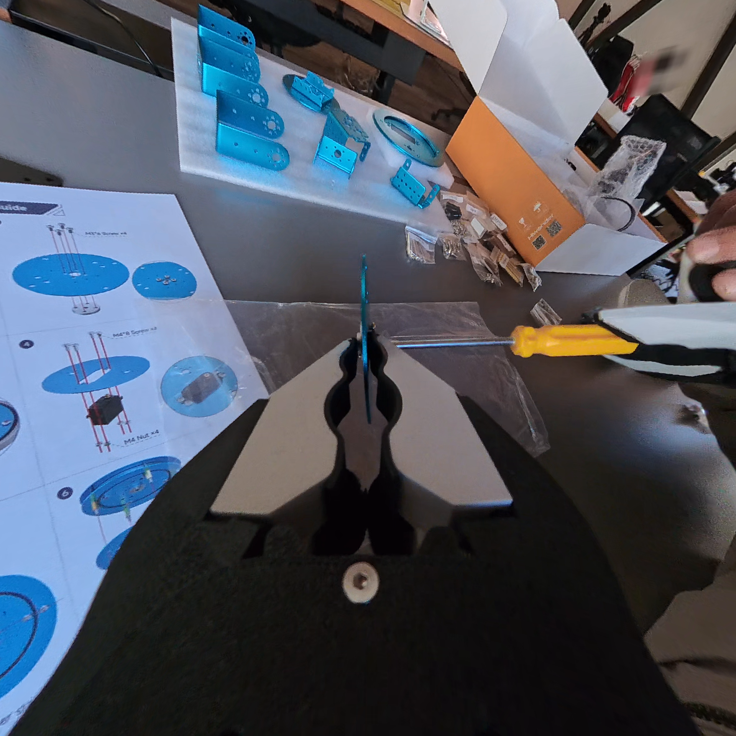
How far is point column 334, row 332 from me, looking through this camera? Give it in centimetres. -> 24.7 cm.
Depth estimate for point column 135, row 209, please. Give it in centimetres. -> It's 22.2 cm away.
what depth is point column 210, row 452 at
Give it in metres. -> 0.077 m.
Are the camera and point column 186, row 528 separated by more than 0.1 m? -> No
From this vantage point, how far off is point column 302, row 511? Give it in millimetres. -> Somewhere near 66 mm.
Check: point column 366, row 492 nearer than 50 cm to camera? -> Yes
